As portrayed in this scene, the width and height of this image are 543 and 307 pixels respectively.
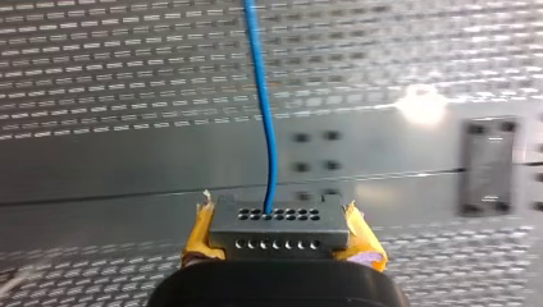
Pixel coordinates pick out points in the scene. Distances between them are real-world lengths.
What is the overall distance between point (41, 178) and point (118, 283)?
0.135 meters

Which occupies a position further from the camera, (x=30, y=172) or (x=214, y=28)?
(x=30, y=172)

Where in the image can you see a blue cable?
(263, 96)

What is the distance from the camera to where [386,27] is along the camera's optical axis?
0.363 m

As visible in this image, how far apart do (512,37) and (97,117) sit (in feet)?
1.332

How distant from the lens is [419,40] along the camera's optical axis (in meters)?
0.365

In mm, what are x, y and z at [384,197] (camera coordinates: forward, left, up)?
(394, -114, -34)

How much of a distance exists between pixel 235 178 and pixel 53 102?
0.194 metres

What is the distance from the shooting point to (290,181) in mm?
393

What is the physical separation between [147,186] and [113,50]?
0.136 m

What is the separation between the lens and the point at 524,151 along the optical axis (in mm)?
382

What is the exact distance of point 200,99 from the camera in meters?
0.379

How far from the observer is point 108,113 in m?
0.383

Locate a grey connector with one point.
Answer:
[275,224]

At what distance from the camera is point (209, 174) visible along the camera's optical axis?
1.290ft

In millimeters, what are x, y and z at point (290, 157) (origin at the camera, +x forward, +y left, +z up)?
(388, -17, 6)

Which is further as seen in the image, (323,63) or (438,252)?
(438,252)

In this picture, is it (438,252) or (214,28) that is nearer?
(214,28)

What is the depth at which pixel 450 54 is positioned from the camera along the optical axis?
0.367 meters
